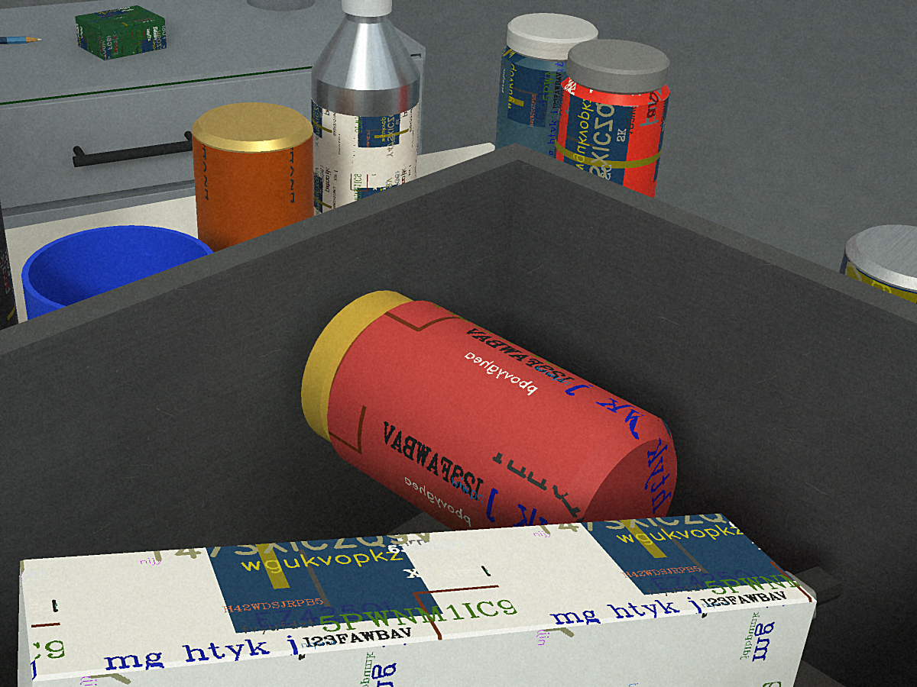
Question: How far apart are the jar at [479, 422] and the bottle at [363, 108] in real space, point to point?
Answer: Approximately 0.382 m

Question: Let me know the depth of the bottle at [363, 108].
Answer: Approximately 0.751 m

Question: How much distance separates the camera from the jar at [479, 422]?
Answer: Approximately 0.414 m

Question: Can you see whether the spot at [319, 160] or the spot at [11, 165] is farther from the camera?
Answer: The spot at [11, 165]

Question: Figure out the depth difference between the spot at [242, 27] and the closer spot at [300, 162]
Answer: Approximately 0.766 m

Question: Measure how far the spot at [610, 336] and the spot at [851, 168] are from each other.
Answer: Approximately 2.317 m

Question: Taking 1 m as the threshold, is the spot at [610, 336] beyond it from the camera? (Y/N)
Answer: N

